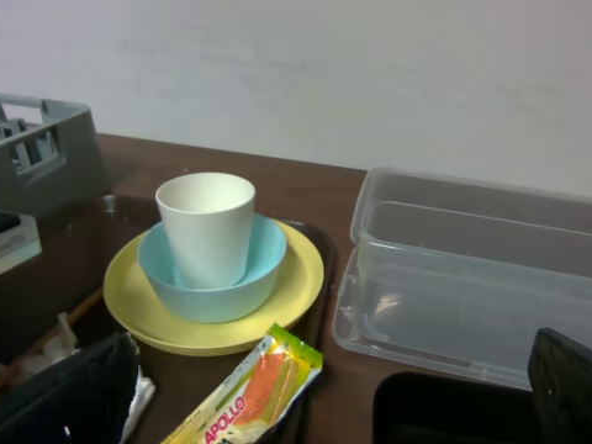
**Tell me which is closer to the gripper: the small white cup or the snack wrapper.**
The snack wrapper

**Which side of the fingers is the light blue dish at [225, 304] on, and how far over? Round it.**
Left by 8 cm

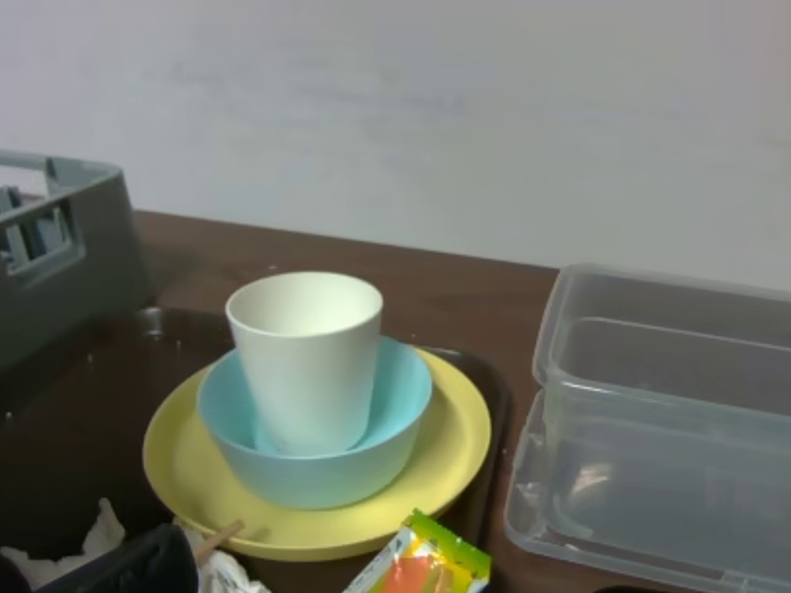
**Tell me which is closer to the gripper: the round yellow plate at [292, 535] or the small white cup.**
The round yellow plate

**Which side of the fingers is the light blue dish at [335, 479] on, and how far over? Round it.**
Left by 8 cm

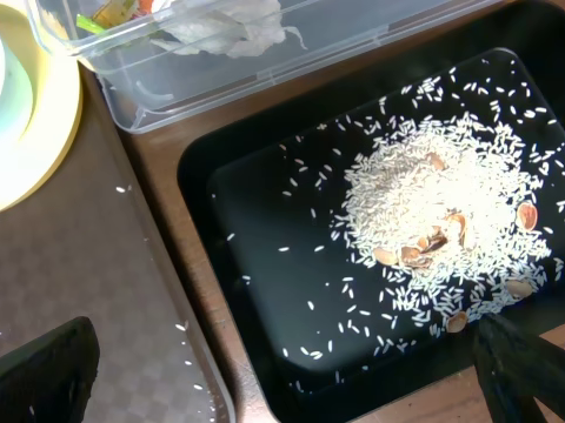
**Which side of the fingers is the black tray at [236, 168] on, and how far over? Round it.**
Left by 3 cm

